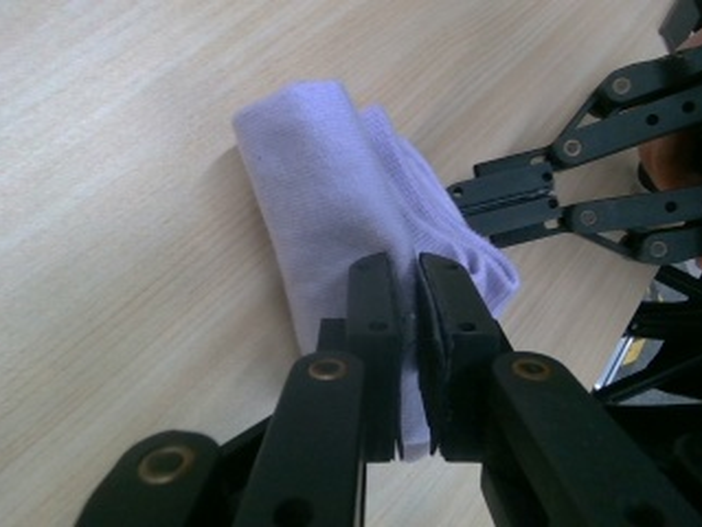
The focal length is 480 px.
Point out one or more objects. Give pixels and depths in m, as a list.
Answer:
- cloth (332, 198): 0.095 m

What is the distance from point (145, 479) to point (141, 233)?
0.083 metres

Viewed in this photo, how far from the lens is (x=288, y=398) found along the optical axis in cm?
6.1

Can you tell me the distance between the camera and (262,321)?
13.8 centimetres

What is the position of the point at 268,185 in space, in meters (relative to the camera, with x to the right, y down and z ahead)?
(-0.017, -0.016, 0.100)

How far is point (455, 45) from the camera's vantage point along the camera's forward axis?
18.3 cm

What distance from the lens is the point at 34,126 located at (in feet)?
0.366

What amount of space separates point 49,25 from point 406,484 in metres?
0.168

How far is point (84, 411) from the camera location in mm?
114

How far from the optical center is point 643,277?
24.2 centimetres

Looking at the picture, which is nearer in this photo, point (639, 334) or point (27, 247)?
point (27, 247)

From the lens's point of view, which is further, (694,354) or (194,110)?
(694,354)

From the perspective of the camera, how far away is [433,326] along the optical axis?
8.1 cm

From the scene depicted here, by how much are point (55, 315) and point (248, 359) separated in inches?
1.93

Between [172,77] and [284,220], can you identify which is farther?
[172,77]

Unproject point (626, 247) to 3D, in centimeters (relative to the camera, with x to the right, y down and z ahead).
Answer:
(8.8, -0.5, 14.9)

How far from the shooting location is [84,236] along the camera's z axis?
11.6 cm

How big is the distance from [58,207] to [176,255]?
2.9 cm
